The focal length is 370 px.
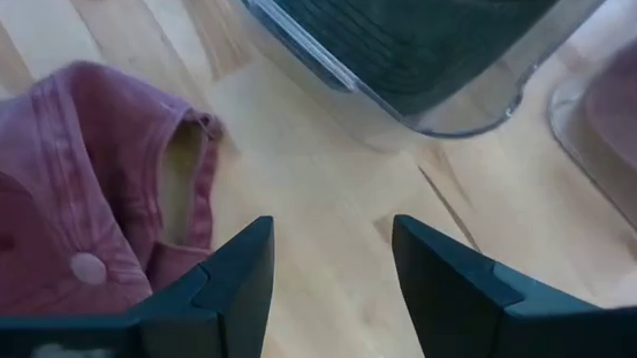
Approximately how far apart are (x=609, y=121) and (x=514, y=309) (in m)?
0.22

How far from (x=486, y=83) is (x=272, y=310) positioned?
197 millimetres

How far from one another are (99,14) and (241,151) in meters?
0.13

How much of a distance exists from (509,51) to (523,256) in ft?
0.43

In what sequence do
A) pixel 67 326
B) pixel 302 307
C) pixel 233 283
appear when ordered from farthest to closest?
pixel 302 307 > pixel 233 283 > pixel 67 326

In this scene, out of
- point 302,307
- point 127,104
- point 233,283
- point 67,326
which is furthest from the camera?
point 302,307

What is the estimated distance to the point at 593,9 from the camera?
25.1 cm

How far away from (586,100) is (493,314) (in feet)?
0.79

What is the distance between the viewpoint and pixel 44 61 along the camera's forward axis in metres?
0.23

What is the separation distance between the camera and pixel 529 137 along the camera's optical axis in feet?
0.80

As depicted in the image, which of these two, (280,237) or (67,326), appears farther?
(280,237)

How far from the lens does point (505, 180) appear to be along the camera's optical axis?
240 mm

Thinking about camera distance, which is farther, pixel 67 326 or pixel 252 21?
pixel 252 21

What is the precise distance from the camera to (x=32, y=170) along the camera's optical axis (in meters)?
0.16

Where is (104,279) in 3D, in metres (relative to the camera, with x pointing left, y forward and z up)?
(0.098, 0.169, -0.046)

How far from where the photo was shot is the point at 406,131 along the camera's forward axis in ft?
0.79

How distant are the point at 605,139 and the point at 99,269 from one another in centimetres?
27.8

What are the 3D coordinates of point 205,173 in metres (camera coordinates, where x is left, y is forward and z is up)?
(0.069, 0.226, 0.004)

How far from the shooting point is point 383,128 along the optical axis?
0.786 feet

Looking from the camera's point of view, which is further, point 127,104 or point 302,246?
point 302,246

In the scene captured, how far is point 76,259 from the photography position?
166 millimetres

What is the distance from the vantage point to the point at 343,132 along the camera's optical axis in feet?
0.78

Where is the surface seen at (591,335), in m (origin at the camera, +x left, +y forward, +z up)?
(-0.033, 0.046, -0.019)
